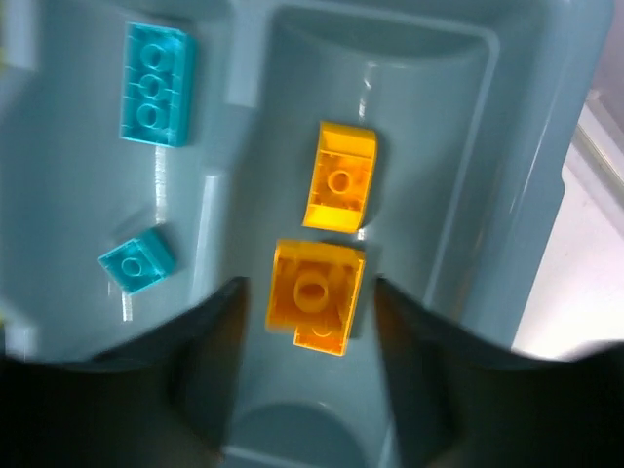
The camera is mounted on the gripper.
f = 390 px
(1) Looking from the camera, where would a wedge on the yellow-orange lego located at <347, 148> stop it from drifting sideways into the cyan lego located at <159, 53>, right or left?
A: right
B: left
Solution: B
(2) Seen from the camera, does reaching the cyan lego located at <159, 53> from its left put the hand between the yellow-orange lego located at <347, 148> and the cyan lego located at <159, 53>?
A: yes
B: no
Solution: B
